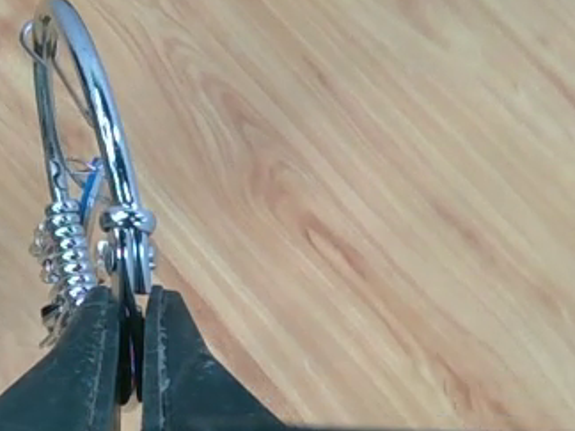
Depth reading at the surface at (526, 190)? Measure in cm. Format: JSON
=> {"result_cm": 56.1}
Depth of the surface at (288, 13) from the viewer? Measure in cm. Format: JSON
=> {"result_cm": 55.7}
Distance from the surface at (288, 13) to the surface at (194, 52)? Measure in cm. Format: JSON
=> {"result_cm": 7.9}
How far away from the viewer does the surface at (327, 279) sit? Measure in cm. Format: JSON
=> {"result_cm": 49.4}
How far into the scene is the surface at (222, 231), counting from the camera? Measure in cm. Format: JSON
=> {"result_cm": 48.4}
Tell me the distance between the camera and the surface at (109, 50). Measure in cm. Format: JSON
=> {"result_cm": 50.5}
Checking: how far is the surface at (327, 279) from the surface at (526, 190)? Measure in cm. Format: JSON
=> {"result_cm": 16.1}
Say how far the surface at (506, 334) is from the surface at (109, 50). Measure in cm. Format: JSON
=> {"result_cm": 31.7}
